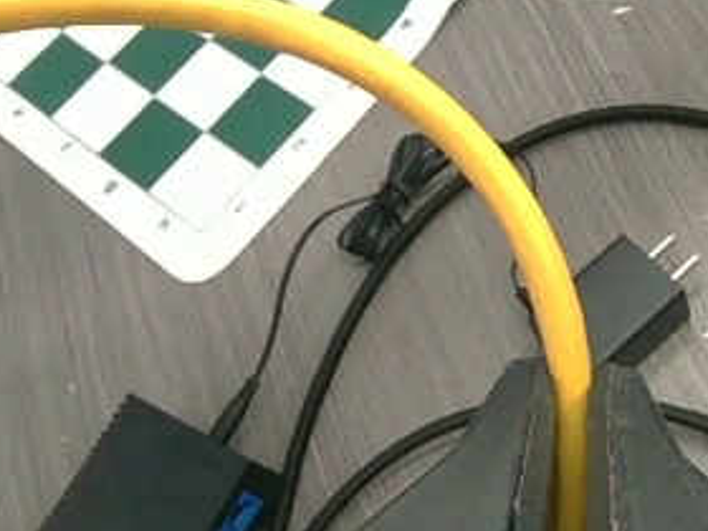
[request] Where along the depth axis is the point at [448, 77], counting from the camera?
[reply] 0.488 m
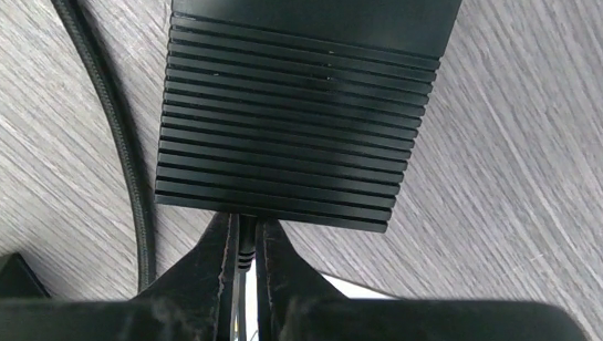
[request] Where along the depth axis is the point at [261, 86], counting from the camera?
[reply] 0.115 m
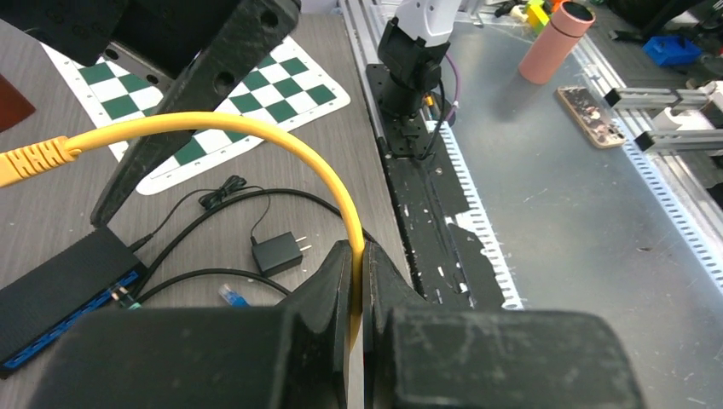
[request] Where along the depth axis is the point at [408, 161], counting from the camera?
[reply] 0.555 m
